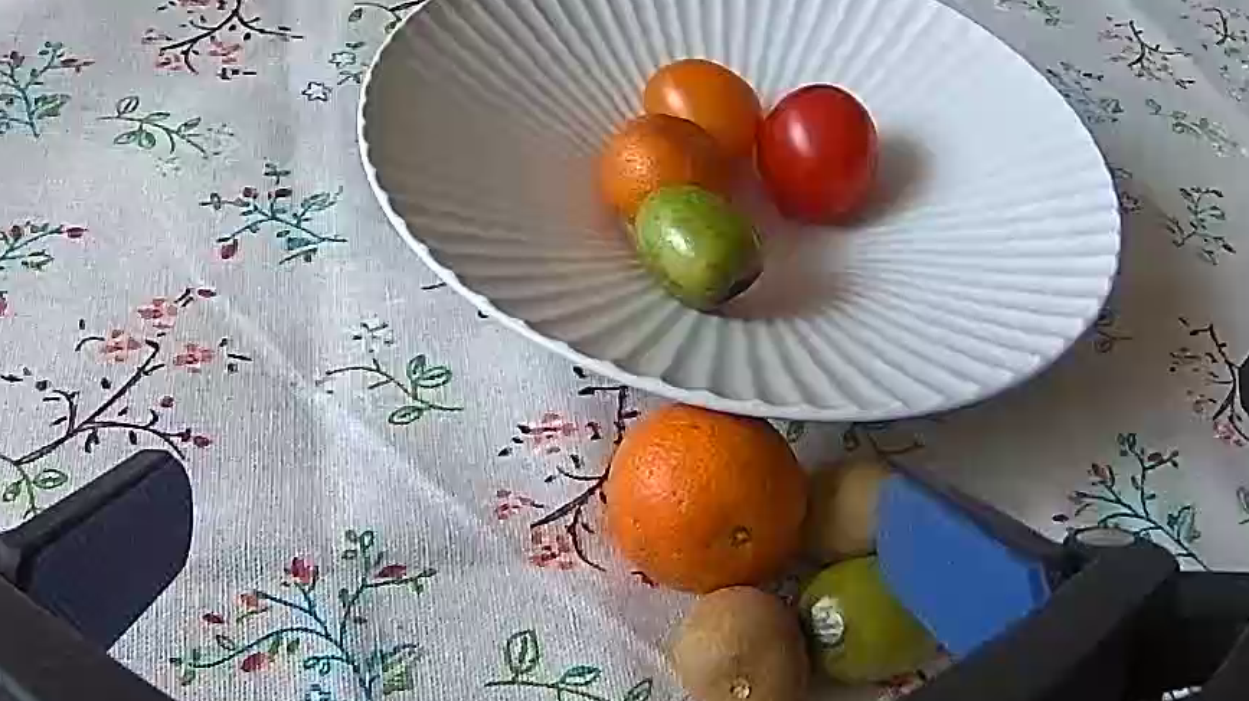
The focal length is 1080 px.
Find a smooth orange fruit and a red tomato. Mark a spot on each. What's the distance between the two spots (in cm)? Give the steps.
Smooth orange fruit: pixel (708, 493), depth ≈ 20.2 cm
Red tomato: pixel (820, 141), depth ≈ 29.2 cm
Difference across the image ≈ 8.8 cm
Depth difference = 29.2 − 20.2 = 9.0 cm
Distance = √(difference across the image² + depth difference²) = √(8.8² + 9.0²) = 12.6 cm
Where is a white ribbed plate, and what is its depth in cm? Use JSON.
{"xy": [980, 258], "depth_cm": 27.3}
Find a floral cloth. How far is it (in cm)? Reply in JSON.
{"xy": [75, 219], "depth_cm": 28.9}
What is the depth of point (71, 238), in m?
0.283
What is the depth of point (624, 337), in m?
0.234
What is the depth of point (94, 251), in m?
0.281
